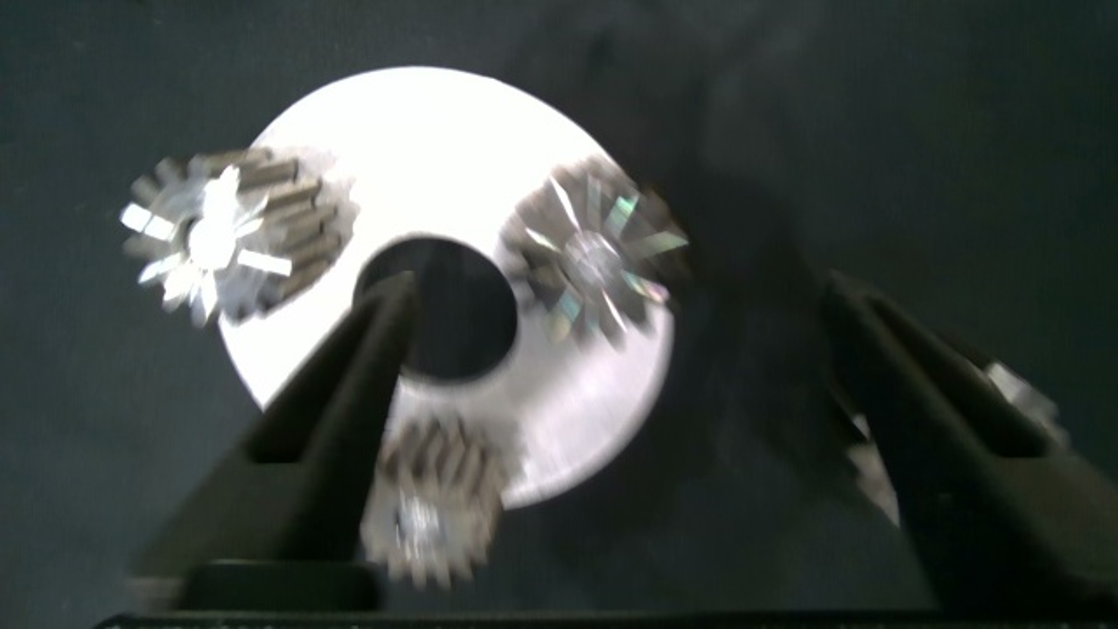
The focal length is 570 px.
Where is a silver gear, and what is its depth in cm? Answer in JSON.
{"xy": [234, 241], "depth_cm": 13.7}
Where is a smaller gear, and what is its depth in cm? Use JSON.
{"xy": [428, 526], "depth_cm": 16.8}
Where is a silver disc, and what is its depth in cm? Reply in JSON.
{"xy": [428, 142], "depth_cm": 15.2}
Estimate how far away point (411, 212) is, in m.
0.16
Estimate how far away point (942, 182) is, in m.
0.15
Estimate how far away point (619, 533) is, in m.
0.20
